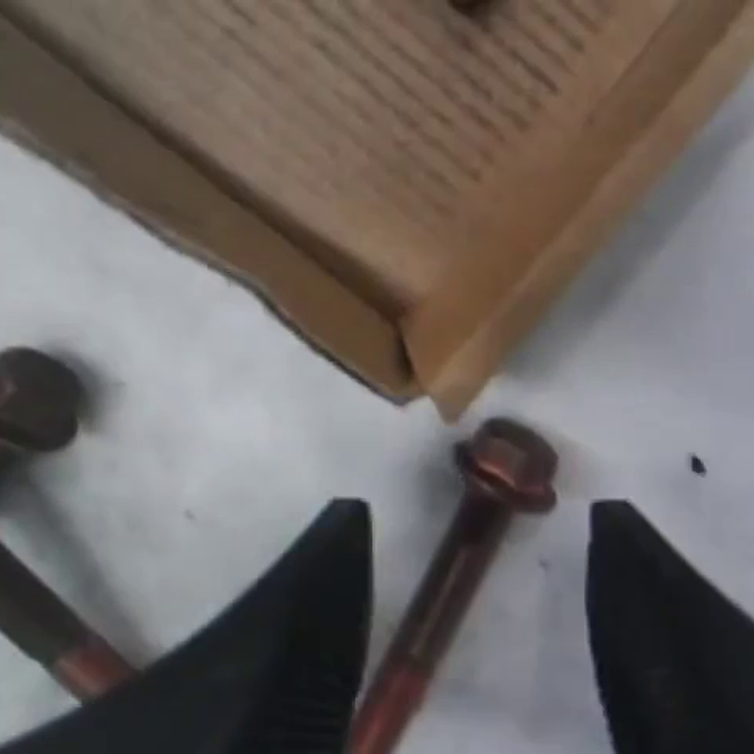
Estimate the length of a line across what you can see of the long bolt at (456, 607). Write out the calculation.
Real span ≈ 5.8 cm
Edge pixels: (419, 708), (523, 428)
Span in pixels = √((523 - 419)² + (708 - 428)²) = 299 px
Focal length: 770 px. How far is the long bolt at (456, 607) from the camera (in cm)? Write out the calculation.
Depth = focal length · real span / span in pixels = 770 · 5.8 / 299 = 14.9 cm
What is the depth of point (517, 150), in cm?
14.3
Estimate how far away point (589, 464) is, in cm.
15.2
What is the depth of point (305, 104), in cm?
14.0
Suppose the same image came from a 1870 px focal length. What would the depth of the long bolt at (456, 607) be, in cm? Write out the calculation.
Depth = focal length · real span / span in pixels = 1870 · 5.8 / 299 = 36.3 cm
